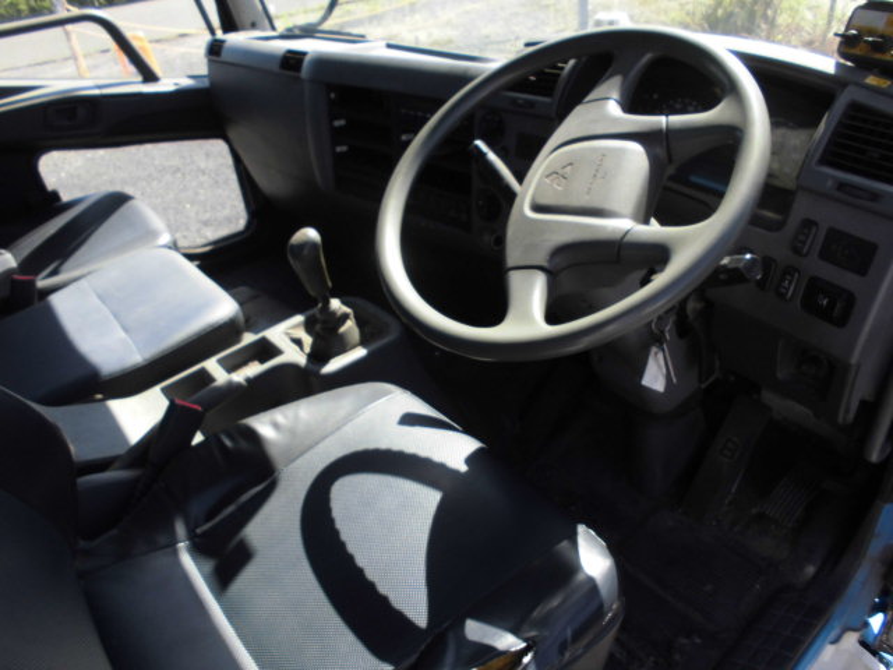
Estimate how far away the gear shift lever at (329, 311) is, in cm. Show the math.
Edge pixels: (309, 227), (337, 357)
True size: about 20.0 cm
Apparent size = sqrt((337 - 309)^2 + (357 - 227)^2) = 133 px
Focal length: about 670 px
Depth = focal length * true size / apparent size = 670 * 20.0 / 133 = 100.8 cm
